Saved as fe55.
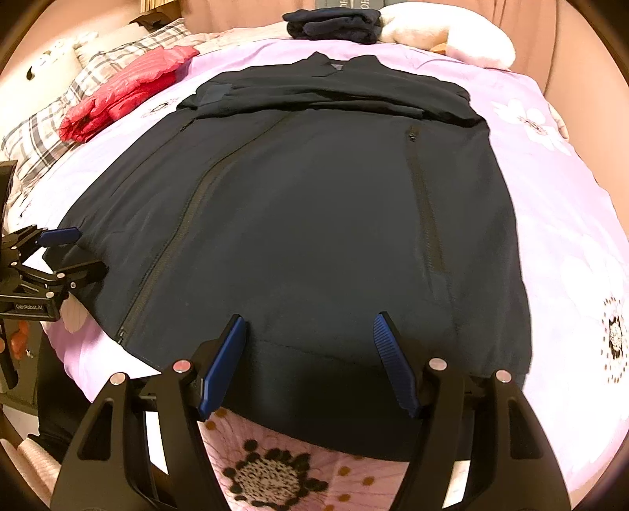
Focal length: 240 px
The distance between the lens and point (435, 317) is 0.116 m.
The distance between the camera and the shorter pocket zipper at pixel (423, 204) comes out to 0.165 m.
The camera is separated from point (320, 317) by 0.122 m.
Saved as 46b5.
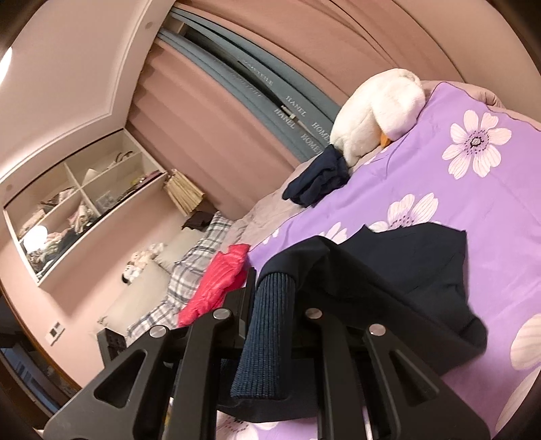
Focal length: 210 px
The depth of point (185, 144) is 1.745 m.
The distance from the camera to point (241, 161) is 1.673 m.
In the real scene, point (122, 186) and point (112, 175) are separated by 0.171 m, point to point.
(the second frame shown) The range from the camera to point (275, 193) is 1.582 m.
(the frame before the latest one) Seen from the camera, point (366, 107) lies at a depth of 0.265 m.
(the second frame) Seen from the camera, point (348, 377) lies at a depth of 0.044 m.
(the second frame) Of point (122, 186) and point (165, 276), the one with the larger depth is point (122, 186).
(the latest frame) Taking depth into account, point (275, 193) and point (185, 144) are 0.985 m apart.
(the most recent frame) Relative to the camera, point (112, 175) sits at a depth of 1.592 m.
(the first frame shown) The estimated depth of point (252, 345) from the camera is 0.116 m.
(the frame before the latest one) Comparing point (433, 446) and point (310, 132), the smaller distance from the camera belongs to point (433, 446).
